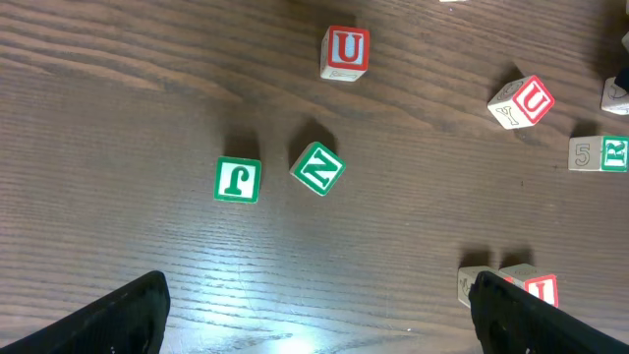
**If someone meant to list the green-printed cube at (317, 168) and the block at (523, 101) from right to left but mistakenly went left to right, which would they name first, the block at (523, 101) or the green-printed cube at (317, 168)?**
The green-printed cube.

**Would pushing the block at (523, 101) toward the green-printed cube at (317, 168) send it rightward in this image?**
No.

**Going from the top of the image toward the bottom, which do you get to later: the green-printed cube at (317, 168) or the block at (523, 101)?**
The green-printed cube.

